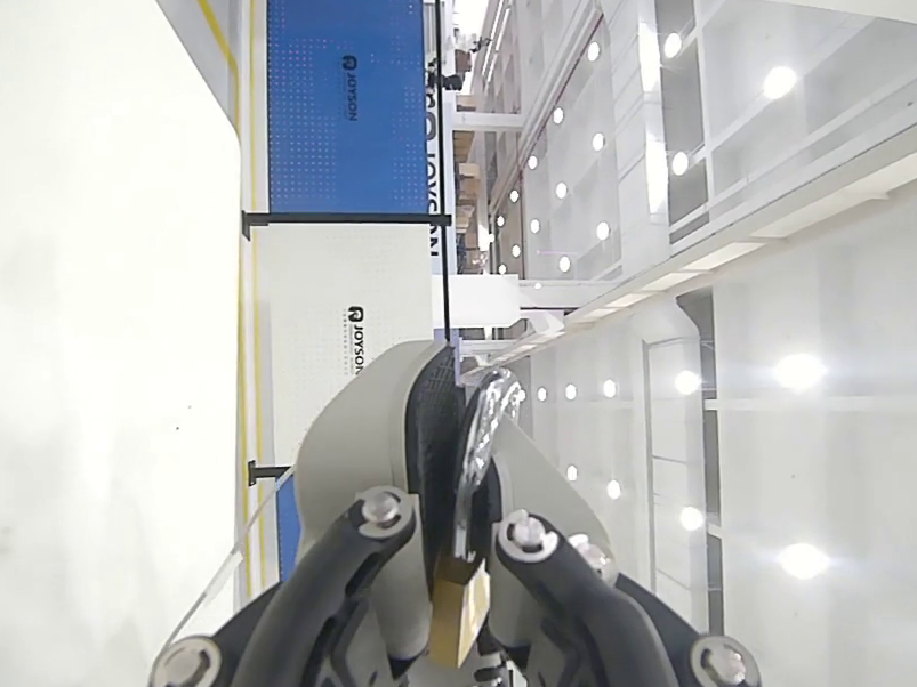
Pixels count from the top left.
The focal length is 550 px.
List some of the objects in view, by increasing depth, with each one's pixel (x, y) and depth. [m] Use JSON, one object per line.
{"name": "white partition panel", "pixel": [336, 297], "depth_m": 2.993}
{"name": "ceiling light", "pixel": [780, 81], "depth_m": 4.245}
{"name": "ceiling light", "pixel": [804, 562], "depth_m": 4.540}
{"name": "ceiling light", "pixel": [796, 372], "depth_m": 4.686}

